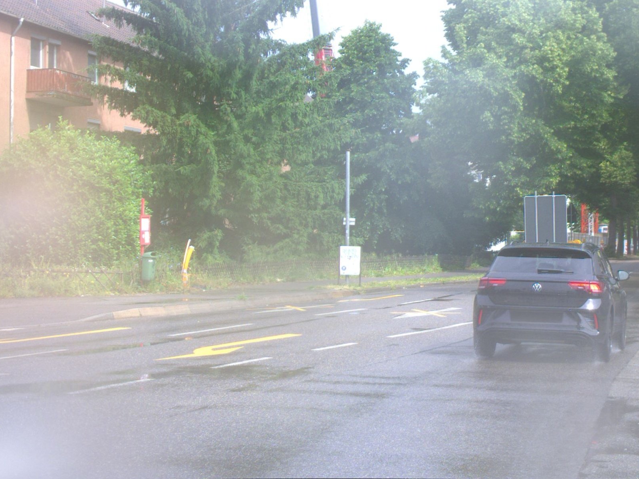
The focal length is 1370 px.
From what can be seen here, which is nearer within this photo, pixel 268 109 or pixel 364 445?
pixel 364 445

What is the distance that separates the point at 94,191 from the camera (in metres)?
43.6

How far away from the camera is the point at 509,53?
5782 cm

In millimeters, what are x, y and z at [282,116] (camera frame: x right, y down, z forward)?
(-1285, -4284, 48106)

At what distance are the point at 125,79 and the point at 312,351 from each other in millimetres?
30315

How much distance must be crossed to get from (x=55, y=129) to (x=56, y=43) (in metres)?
6.67

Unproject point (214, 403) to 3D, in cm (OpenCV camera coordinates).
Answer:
(-98, 152, 1278)

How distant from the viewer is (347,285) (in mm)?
40368

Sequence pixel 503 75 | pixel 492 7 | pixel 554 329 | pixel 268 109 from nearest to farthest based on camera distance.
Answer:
1. pixel 554 329
2. pixel 268 109
3. pixel 503 75
4. pixel 492 7

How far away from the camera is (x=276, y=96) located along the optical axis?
48780 mm

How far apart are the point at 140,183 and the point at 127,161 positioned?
2.97 feet

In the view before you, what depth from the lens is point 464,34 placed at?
7094 centimetres

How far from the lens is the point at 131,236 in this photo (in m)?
44.1

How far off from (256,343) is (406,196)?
1946 inches

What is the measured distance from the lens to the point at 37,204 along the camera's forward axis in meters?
43.8

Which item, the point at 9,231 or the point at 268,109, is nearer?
the point at 9,231

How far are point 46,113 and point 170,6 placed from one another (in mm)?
6245

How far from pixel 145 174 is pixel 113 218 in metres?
2.21

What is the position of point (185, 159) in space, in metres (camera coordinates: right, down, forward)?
(-4.81, -2.88, 49.34)

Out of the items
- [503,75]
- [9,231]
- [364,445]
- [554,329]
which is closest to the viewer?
[364,445]

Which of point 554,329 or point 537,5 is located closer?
point 554,329

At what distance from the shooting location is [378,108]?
70.0 metres

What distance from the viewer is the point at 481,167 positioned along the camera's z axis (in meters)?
71.3
